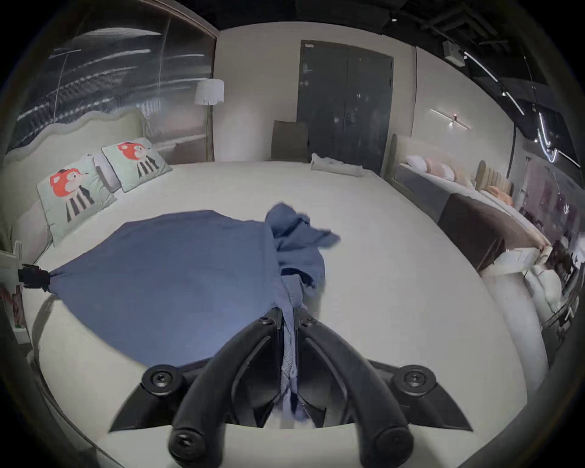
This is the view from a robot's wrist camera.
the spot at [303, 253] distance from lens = 29 cm
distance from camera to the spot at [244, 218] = 43 cm
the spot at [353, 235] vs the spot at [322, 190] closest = the spot at [353, 235]
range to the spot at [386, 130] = 217 cm
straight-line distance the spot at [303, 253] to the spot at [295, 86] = 275 cm
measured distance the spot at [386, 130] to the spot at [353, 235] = 280 cm
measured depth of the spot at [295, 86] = 193 cm
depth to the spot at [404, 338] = 18 cm
